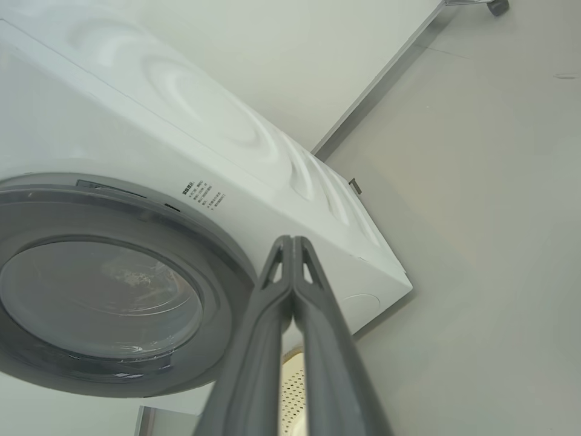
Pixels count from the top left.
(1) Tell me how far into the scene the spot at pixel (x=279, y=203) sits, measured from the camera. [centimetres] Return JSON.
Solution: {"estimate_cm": 38.4}
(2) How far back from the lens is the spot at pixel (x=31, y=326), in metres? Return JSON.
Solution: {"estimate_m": 0.424}
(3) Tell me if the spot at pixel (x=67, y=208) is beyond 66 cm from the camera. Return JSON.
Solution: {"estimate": false}
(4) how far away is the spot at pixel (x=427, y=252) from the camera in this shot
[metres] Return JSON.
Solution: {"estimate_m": 0.559}
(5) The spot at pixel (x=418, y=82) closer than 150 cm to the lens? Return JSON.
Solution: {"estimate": true}
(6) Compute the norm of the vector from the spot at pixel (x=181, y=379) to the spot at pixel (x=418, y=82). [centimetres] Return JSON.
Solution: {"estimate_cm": 89.8}
